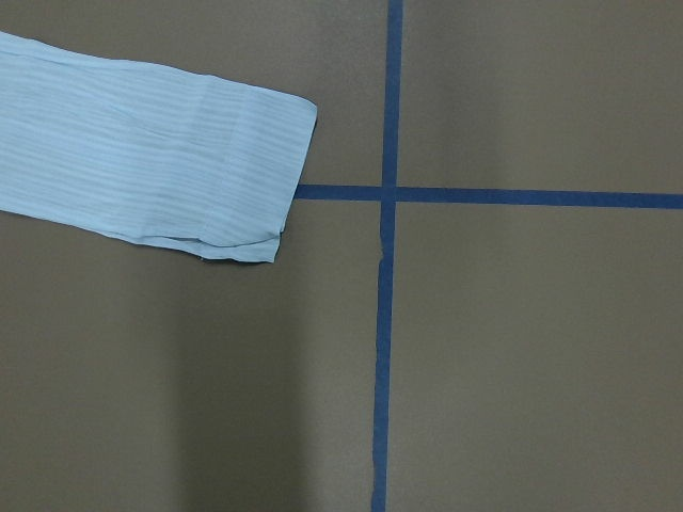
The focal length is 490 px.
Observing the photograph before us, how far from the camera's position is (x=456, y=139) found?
334 mm

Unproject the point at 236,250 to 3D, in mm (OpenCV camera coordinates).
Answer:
(-72, -3, 333)

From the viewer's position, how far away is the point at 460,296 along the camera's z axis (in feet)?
1.10

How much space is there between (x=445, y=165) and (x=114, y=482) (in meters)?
0.31

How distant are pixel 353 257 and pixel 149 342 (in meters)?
0.15

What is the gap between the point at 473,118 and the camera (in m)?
0.33

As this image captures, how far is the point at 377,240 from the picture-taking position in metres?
0.34

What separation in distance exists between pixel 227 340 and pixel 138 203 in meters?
0.11

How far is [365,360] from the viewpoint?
1.100ft

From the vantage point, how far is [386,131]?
33.4 centimetres

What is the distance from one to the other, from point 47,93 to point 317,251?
21.5 cm

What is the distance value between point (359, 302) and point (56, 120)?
0.796 ft

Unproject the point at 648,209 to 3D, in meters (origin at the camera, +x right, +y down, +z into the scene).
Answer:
(0.206, -0.030, 0.332)

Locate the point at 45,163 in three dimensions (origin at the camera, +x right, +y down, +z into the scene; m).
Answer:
(-0.204, -0.062, 0.337)

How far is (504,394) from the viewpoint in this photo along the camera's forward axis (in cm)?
33.4

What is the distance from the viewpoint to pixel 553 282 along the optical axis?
0.33m

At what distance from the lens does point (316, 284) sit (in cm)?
33.6

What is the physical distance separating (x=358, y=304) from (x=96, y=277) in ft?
0.59
